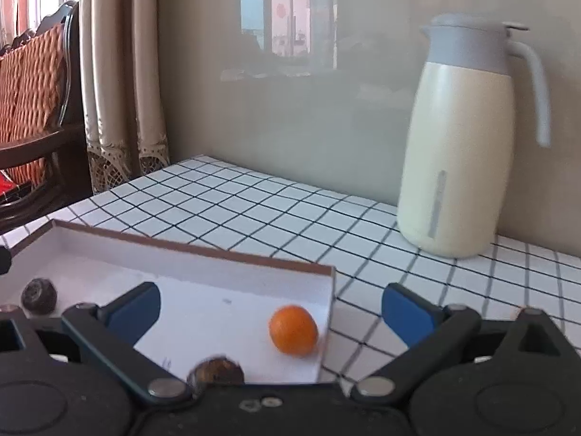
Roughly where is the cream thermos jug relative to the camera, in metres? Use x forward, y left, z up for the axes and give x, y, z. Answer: (0.333, -0.194, 0.060)
